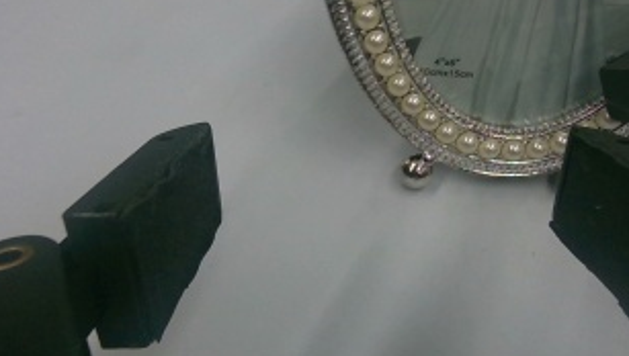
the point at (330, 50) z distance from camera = 211 millimeters
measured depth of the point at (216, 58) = 214 millimeters
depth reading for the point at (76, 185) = 176 millimeters
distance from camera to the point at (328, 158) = 173 millimeters
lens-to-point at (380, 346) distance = 131 millimeters
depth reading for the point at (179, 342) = 138 millimeters
